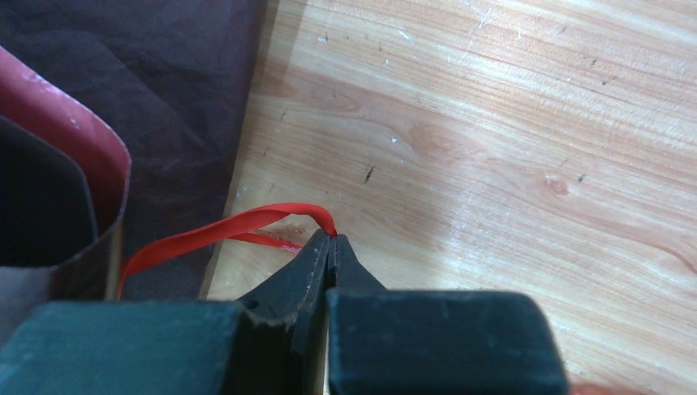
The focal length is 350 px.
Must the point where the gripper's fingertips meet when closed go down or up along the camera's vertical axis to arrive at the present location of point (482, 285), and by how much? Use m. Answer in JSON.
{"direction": "down", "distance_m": 0.019}

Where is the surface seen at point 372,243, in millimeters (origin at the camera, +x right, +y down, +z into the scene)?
(12, 20, 149)

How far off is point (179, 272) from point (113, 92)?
89 millimetres

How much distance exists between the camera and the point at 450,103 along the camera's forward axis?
0.14 meters

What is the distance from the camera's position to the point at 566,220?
0.13 metres

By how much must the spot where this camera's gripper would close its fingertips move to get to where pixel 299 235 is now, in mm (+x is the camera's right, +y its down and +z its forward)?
(-14, 0, 8)

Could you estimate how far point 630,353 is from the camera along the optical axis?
0.14 metres

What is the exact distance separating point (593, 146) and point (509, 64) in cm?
4.3

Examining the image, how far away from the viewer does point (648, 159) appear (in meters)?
0.13

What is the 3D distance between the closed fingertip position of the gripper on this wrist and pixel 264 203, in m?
0.03

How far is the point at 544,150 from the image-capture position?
13.2 centimetres

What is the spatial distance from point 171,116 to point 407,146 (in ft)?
0.35

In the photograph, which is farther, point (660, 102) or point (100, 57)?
point (100, 57)

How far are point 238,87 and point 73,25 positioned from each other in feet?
0.28

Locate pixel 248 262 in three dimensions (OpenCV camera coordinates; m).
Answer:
(-0.045, 0.031, 0.163)

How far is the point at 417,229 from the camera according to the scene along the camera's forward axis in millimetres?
145

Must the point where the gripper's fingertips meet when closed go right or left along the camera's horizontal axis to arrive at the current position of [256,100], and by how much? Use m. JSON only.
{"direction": "left", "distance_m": 0.032}

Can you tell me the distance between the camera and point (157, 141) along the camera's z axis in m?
0.16

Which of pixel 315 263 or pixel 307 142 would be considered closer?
pixel 315 263

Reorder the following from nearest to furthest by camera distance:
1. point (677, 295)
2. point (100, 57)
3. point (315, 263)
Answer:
point (315, 263) → point (677, 295) → point (100, 57)

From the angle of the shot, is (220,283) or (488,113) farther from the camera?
(220,283)

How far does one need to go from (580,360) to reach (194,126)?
190mm

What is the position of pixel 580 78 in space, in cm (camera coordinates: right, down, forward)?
(8.5, -4.2, 12.7)

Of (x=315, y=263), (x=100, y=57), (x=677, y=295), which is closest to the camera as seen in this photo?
(x=315, y=263)

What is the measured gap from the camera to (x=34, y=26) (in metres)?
0.16

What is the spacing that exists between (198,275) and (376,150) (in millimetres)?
102

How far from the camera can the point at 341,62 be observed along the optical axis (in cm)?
14.2
